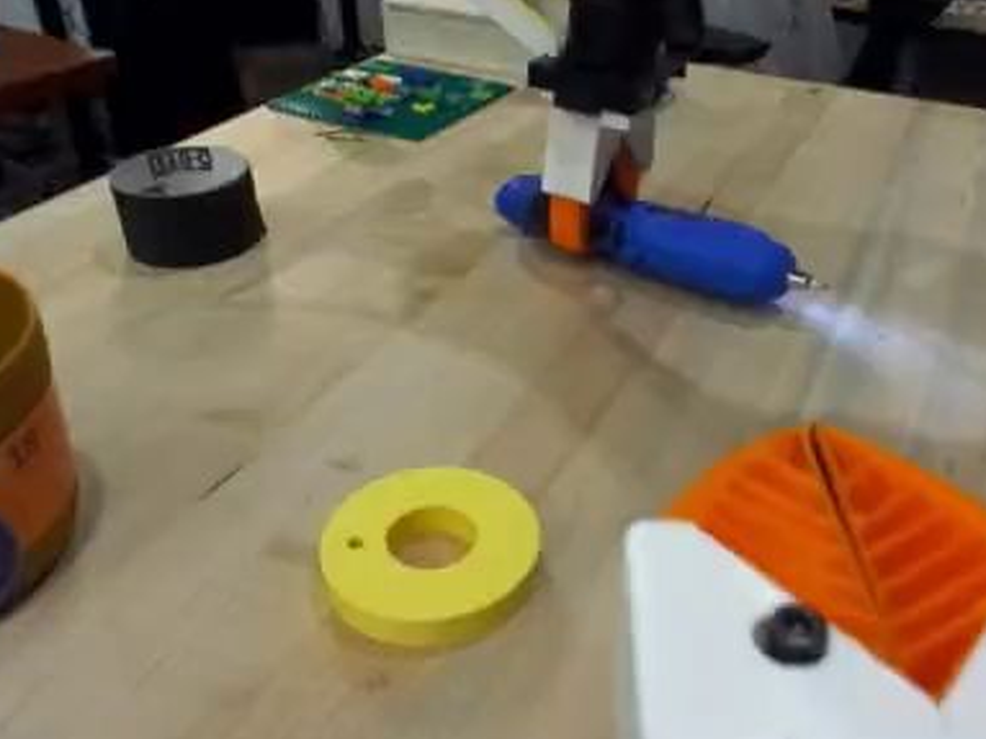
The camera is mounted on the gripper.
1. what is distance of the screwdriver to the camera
~555 millimeters
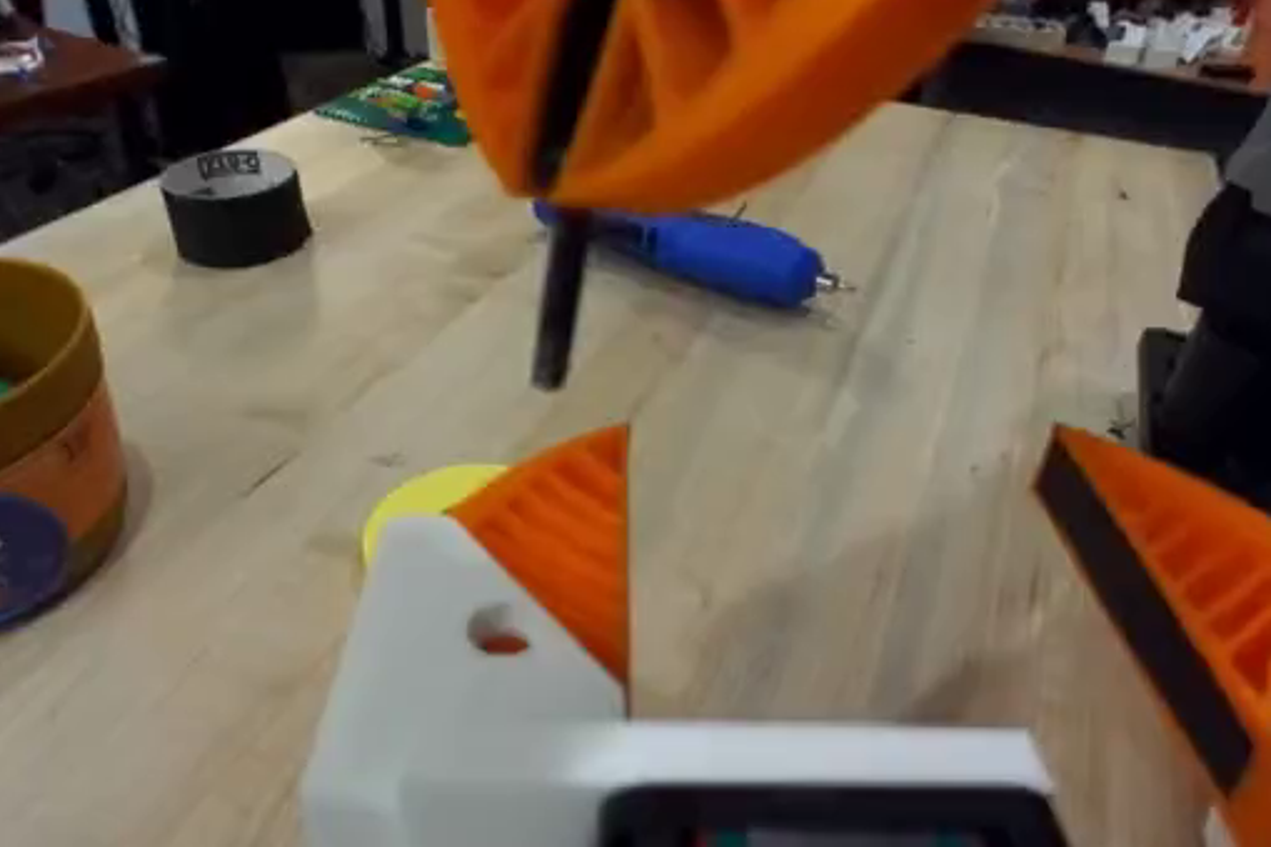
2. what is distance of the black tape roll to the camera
~570 millimeters
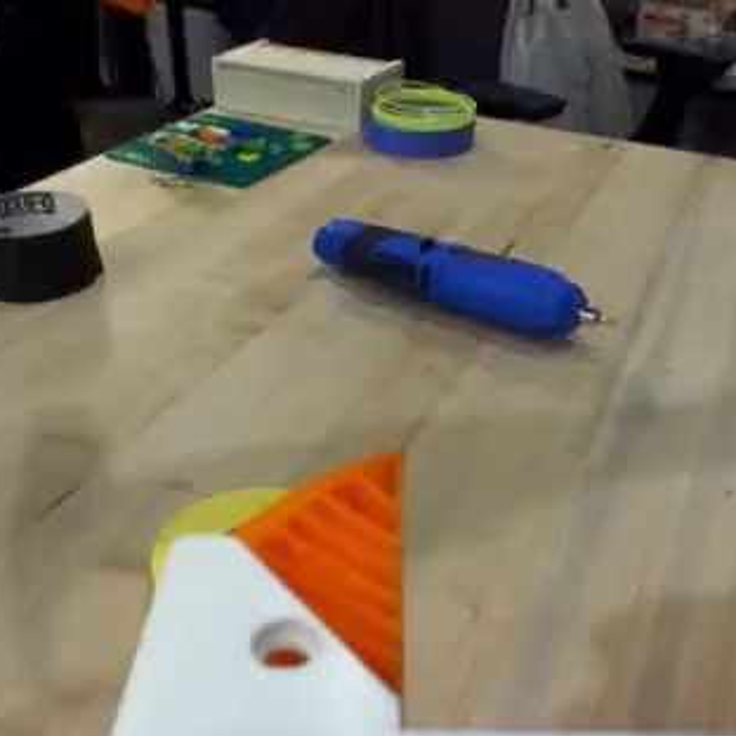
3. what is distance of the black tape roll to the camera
~570 millimeters
